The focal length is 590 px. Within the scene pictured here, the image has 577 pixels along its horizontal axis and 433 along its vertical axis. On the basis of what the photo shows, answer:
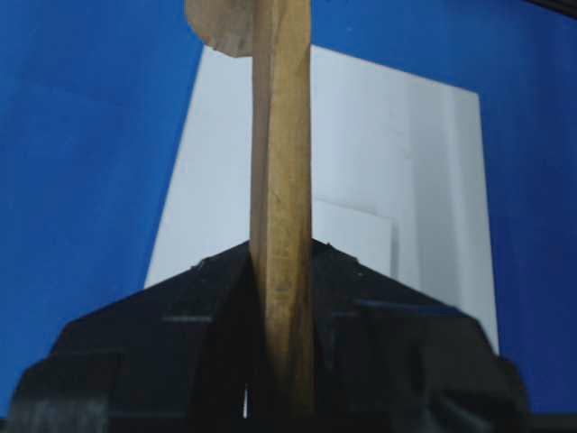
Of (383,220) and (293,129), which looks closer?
(293,129)

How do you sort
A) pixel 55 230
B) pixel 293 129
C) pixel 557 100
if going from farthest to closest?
pixel 557 100, pixel 55 230, pixel 293 129

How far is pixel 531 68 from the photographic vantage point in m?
0.49

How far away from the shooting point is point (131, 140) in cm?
36.8

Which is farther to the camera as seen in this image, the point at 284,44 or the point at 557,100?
the point at 557,100

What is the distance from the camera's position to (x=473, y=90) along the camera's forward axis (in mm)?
466

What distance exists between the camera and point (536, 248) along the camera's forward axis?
0.41 m

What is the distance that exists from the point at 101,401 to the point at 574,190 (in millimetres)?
449

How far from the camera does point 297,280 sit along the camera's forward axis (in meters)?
0.12

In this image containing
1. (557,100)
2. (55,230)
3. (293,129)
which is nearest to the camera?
(293,129)

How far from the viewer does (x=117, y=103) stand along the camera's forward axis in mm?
378

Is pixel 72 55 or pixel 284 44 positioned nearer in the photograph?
pixel 284 44

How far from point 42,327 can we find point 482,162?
315 mm

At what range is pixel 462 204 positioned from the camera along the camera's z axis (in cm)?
40.8

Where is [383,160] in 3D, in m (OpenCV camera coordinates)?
(0.069, -0.046, 0.412)

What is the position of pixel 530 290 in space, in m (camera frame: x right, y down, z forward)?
(0.164, 0.043, 0.391)

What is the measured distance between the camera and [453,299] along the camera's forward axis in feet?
1.22

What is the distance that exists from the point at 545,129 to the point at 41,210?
376mm

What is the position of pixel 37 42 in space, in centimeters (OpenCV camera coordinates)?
(-16.3, -12.0, 38.5)

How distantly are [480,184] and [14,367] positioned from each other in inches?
12.54

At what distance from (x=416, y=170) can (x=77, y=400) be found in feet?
1.22

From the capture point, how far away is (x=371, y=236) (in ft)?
1.20

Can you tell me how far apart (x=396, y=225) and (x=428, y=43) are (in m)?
0.18
